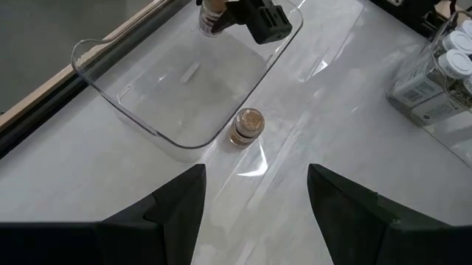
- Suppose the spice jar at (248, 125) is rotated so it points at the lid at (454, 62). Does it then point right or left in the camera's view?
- right
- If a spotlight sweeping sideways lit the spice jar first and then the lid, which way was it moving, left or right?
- right
